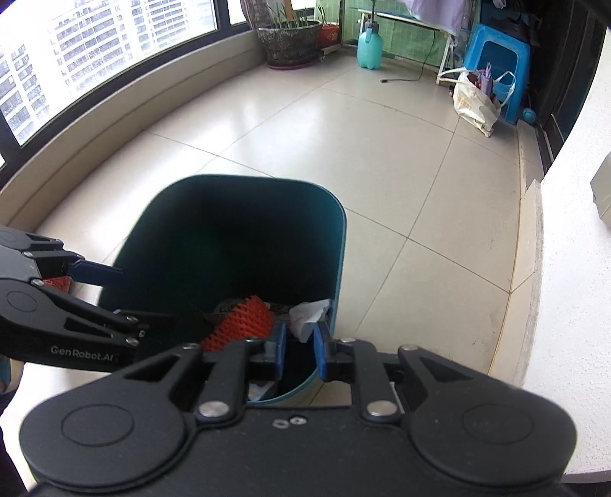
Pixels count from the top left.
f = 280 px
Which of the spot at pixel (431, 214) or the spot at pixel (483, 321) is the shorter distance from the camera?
Closer: the spot at pixel (483, 321)
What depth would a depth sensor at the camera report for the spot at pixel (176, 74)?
About 94.2 cm.
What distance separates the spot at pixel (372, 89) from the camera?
Approximately 105.1 cm.
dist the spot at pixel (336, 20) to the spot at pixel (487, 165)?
Looks like 124.1 cm.
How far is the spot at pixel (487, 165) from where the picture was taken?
It's 76.8 cm away.
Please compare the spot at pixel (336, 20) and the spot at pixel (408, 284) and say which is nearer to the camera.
The spot at pixel (408, 284) is in front.
